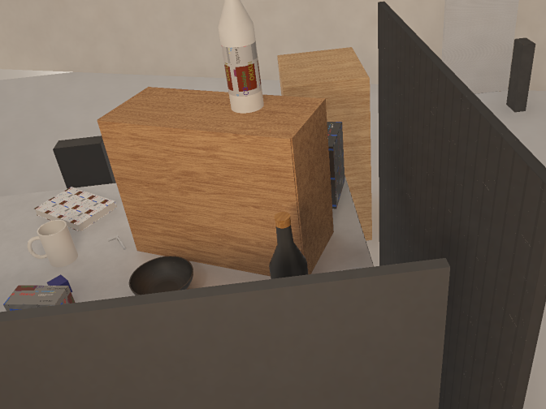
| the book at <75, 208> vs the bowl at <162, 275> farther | book |
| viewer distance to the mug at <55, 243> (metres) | 1.44 |
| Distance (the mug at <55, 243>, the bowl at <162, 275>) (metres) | 0.30 |
